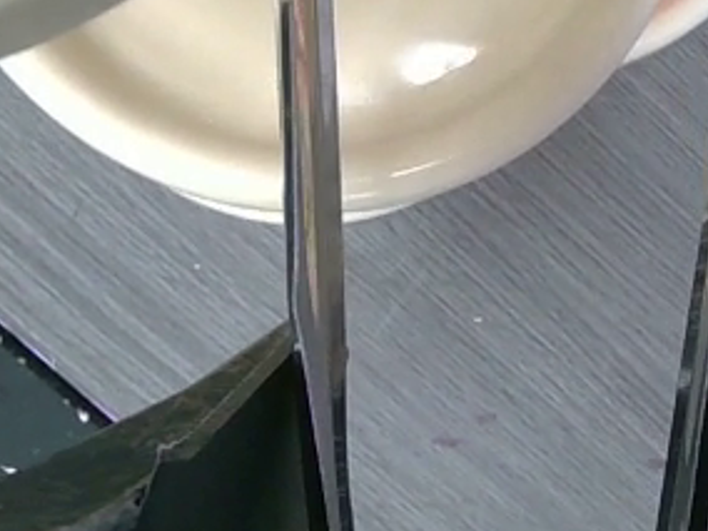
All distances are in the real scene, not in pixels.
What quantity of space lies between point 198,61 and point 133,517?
0.120 metres

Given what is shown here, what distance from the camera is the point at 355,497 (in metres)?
0.335

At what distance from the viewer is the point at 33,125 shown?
332 millimetres

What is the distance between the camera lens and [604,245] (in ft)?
1.022

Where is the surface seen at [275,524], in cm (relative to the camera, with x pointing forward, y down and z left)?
(12.1, 3.1, 0.9)

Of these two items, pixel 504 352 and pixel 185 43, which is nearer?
pixel 185 43

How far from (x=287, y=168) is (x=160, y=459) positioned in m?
0.094

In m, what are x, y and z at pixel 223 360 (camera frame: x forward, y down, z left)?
(0.334, 0.031, 0.041)

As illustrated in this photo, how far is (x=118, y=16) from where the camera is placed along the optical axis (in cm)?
18.6

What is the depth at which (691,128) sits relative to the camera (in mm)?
302

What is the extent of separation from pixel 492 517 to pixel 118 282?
0.145 m

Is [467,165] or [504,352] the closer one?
[467,165]

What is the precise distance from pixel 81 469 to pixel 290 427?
3.9 cm

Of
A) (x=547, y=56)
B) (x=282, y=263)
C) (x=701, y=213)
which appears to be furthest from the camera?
(x=282, y=263)

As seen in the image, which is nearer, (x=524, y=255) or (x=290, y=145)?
(x=290, y=145)

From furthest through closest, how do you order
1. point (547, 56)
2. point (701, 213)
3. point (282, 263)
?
point (282, 263) > point (701, 213) > point (547, 56)

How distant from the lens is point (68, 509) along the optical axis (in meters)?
0.082

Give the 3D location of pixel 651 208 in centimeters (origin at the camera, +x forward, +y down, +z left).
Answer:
(30.8, -1.9, -9.7)

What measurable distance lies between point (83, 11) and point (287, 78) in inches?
3.92

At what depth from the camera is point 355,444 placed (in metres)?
0.332

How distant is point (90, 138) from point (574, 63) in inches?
3.50

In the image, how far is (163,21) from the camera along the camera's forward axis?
0.609 ft

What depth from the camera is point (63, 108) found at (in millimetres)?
186
